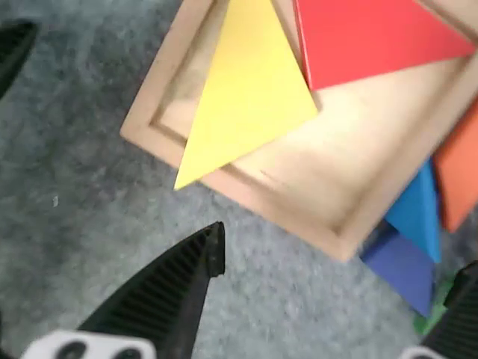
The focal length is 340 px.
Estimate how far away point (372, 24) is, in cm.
13.9
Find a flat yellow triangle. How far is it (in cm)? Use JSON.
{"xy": [246, 90], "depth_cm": 14.7}
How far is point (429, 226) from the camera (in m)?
0.144
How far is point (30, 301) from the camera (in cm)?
18.4
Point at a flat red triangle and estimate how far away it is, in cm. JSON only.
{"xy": [365, 38], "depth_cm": 14.1}
